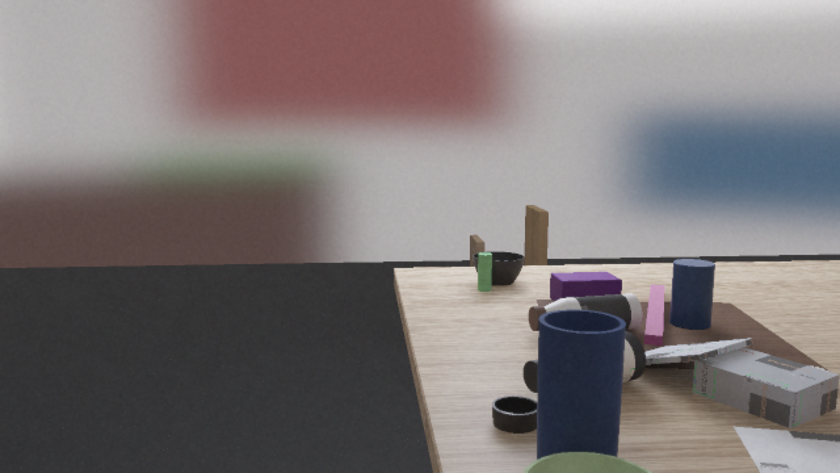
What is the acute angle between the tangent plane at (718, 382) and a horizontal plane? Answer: approx. 90°
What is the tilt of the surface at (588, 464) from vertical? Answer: approx. 27°
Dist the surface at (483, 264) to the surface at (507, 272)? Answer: approx. 5 centimetres
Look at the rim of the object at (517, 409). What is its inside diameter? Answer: approx. 4 centimetres
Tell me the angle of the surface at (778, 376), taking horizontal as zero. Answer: approx. 0°
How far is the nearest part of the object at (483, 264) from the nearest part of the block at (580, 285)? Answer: approx. 9 centimetres
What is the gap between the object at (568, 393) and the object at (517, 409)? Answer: approx. 3 centimetres
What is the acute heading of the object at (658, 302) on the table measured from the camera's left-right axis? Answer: approx. 71°
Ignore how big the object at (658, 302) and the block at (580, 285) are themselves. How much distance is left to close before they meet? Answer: approx. 4 centimetres
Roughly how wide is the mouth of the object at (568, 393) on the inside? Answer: approx. 6 centimetres
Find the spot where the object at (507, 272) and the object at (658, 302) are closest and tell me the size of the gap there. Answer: approx. 20 centimetres
